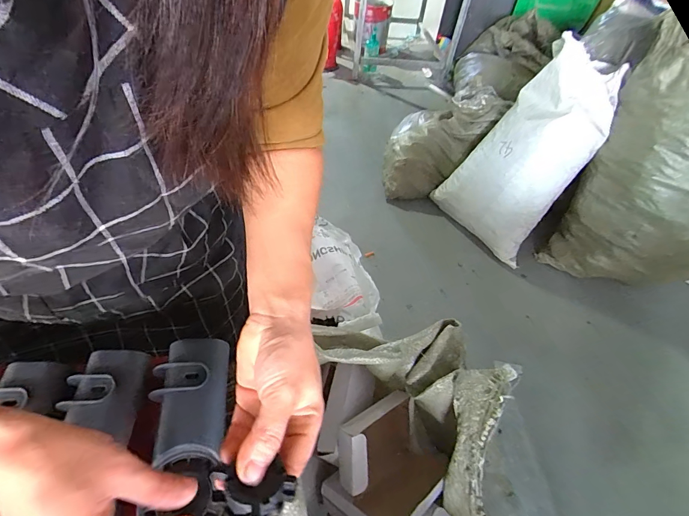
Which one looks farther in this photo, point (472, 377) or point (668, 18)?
point (668, 18)

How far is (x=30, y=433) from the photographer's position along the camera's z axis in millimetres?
208

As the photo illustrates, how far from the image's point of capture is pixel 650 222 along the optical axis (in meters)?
1.281

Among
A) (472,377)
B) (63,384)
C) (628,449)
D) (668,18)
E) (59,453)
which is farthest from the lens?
(628,449)

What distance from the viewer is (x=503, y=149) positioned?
1348mm

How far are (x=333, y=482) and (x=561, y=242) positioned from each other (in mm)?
1390

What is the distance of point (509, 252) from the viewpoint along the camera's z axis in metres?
1.498

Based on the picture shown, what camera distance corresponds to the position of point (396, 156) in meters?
1.670

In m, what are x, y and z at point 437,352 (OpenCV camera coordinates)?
(0.130, 0.132, 0.509)

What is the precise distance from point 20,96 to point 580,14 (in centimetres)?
240.3

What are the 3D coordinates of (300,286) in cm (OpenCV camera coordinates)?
(-3.4, 2.2, 28.0)

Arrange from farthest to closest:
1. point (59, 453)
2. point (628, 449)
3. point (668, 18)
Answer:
1. point (628, 449)
2. point (668, 18)
3. point (59, 453)

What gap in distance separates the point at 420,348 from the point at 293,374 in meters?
0.298

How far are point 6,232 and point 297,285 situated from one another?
0.557 feet

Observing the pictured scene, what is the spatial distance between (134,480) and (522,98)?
1.499 m

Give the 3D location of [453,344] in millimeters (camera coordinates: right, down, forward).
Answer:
(153, 121, 511)

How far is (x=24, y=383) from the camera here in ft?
1.075

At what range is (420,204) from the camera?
1.616 meters

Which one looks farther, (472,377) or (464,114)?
(464,114)

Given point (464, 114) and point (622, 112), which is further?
point (464, 114)

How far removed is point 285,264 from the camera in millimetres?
287

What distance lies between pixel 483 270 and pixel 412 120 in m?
0.789

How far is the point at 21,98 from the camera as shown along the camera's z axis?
115 mm
